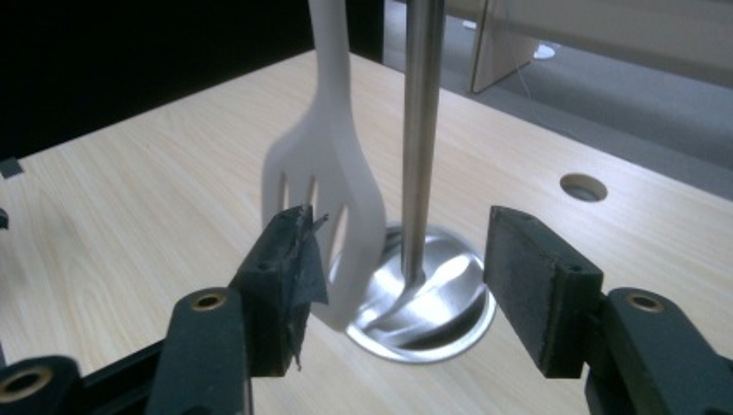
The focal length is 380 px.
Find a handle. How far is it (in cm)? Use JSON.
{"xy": [424, 47], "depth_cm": 18.6}
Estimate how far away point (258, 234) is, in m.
0.378
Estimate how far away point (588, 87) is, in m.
2.033
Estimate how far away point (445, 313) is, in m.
0.305
